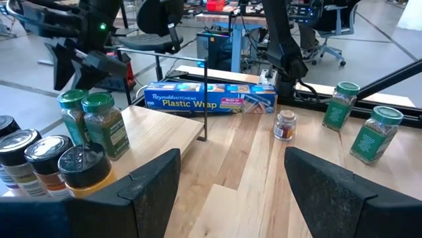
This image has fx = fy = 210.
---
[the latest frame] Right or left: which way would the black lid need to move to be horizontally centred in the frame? right
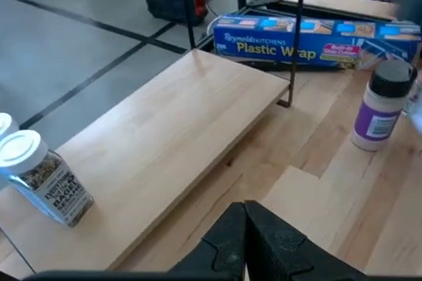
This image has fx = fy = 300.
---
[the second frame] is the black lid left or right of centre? right
